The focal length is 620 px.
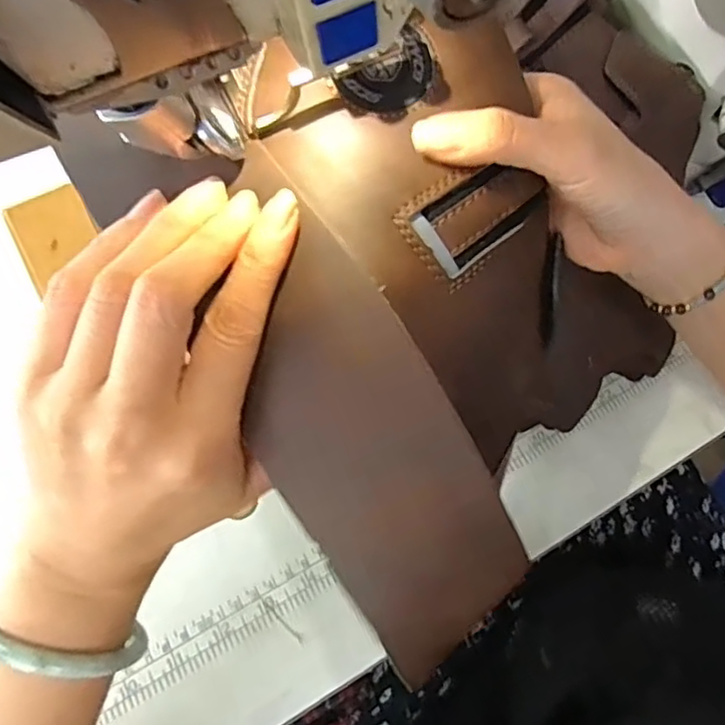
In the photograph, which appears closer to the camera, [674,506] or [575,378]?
[575,378]

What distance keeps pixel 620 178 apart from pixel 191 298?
0.155m

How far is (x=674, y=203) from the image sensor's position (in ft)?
0.765

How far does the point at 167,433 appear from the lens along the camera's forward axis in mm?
197

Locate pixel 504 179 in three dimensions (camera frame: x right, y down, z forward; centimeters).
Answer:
(5.7, -7.2, 23.1)

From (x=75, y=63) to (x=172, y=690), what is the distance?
0.325 metres

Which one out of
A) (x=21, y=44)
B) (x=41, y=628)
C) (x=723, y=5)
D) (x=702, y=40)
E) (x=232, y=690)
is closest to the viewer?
(x=21, y=44)

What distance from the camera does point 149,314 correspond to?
0.185m

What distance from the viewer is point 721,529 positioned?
0.486m

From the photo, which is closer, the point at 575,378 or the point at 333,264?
the point at 333,264

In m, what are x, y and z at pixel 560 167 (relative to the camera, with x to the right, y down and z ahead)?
(0.074, -0.073, 0.214)

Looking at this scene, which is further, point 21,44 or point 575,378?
point 575,378

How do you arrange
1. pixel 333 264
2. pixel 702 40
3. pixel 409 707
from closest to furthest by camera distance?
pixel 333 264 < pixel 702 40 < pixel 409 707

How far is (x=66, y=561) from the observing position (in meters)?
0.240

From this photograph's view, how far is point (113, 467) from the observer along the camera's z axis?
7.92 inches

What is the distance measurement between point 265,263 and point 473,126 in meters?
0.085

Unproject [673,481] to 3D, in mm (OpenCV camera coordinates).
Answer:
(265, 100, 492)

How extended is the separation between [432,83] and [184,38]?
10.9 cm

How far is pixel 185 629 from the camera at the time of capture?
1.208 ft

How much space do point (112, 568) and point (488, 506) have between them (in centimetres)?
13.3

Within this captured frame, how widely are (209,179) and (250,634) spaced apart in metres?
0.251

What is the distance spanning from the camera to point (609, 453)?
354mm

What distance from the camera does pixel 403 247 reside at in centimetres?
22.2
